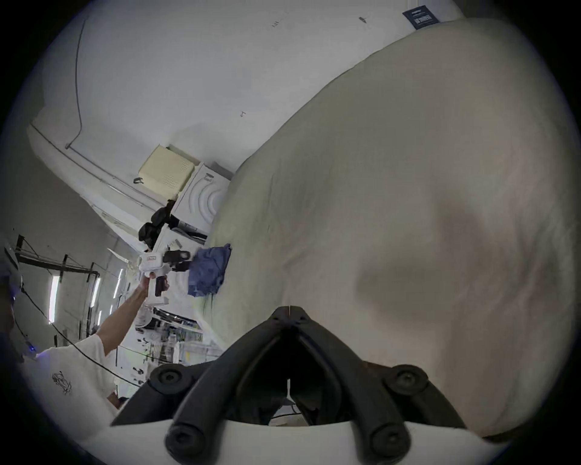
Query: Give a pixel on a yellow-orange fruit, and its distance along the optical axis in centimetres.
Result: can't see any yellow-orange fruit
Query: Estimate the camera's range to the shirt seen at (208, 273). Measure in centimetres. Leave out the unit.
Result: 54.0
